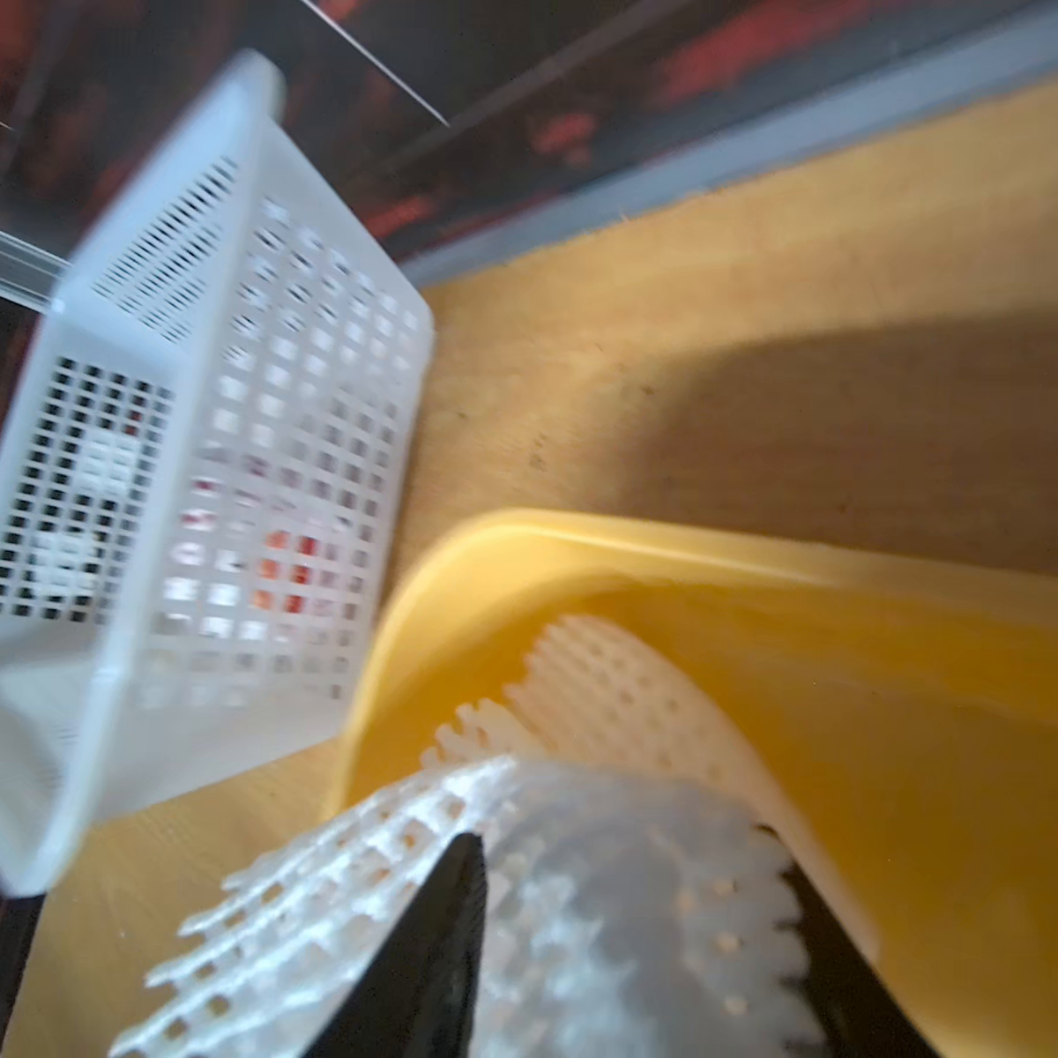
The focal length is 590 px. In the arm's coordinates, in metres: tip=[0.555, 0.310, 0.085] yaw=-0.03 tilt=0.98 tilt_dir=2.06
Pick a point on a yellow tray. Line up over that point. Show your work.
Yellow tray: pixel (953, 707)
Going straight down, the gripper lands at: (771, 823)
Error right in the image ≈ 0.046 m
Error up in the image ≈ 0.024 m
Image right, in the arm's axes = (cos(yaw), sin(yaw)) = (cos(-0.03), sin(-0.03)) = (1.000, -0.030)
Image up, in the arm's axes = (-sin(yaw), cos(yaw)) = (0.030, 1.000)
Move = error right × image right + error up × image up = 0.046 × (1.000, -0.030) + 0.024 × (0.030, 1.000) = (0.047, 0.023) m
New position = tip + move = (0.555, 0.310) + (0.047, 0.023) = (0.602, 0.333) m
Distance to move = √(0.047² + 0.023²) = 0.052 m
Lined up to begin with (within 0.02 m)? 0.052 ≥ 0.02, so no
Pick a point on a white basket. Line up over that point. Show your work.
White basket: pixel (154, 637)
Going straight down, the gripper lands at: (771, 823)
Error right in the image ≈ -0.144 m
Error up in the image ≈ 0.044 m
Image right, in the arm's axes = (cos(yaw), sin(yaw)) = (cos(-0.03), sin(-0.03)) = (1.000, -0.030)
Image up, in the arm's axes = (-sin(yaw), cos(yaw)) = (0.030, 1.000)
Move = error right × image right + error up × image up = -0.144 × (1.000, -0.030) + 0.044 × (0.030, 1.000) = (-0.143, 0.048) m
New position = tip + move = (0.555, 0.310) + (-0.143, 0.048) = (0.412, 0.358) m
Distance to move = √((-0.143)² + 0.048²) = 0.151 m
Lined up to begin with (within 0.02 m)? 0.151 ≥ 0.02, so no
